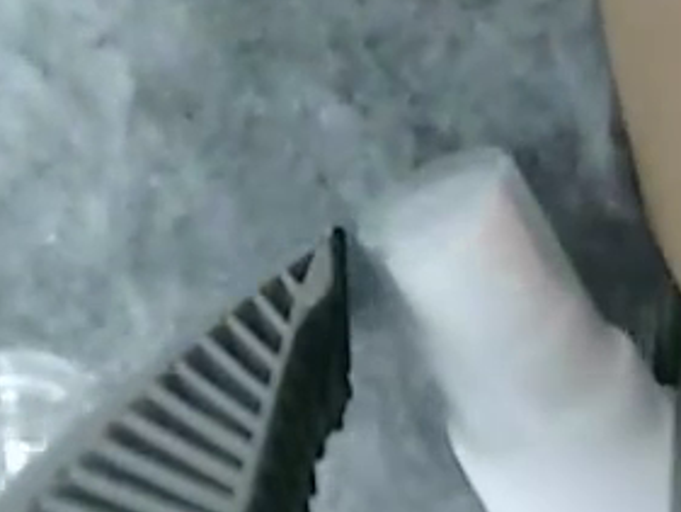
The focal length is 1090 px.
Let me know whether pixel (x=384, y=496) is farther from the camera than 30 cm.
no
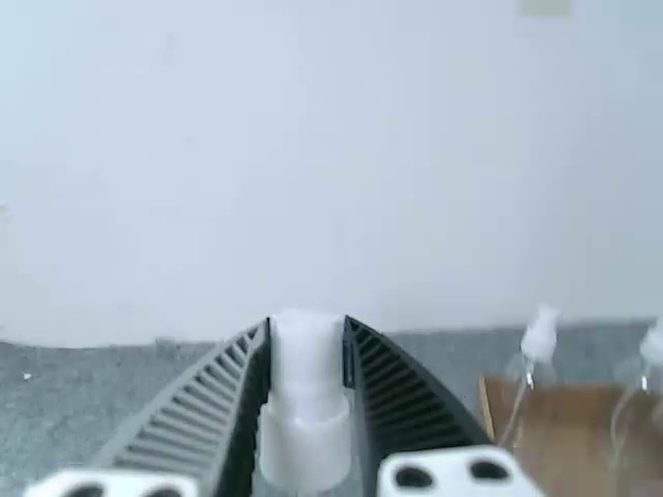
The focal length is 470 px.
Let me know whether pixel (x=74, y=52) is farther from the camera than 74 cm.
no
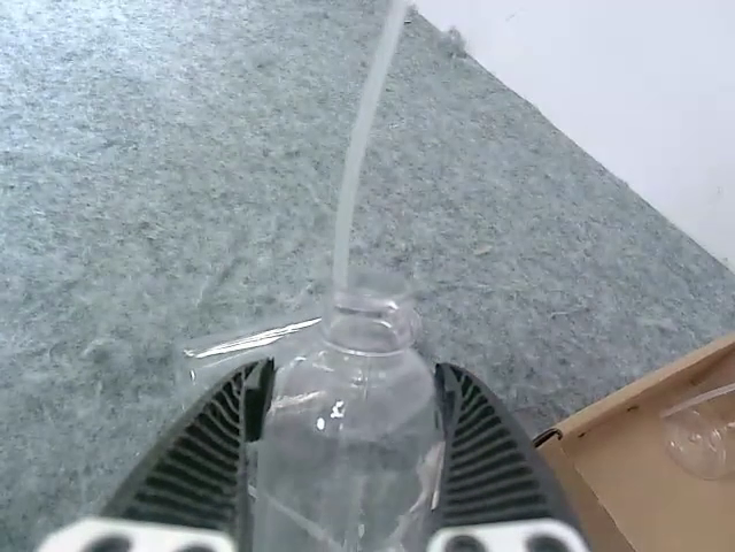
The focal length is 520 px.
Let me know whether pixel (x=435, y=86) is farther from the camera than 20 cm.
yes
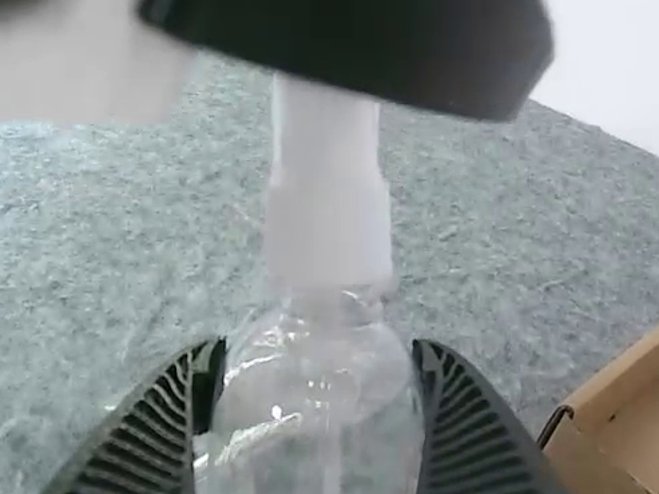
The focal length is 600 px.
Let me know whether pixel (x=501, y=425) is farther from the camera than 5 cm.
yes
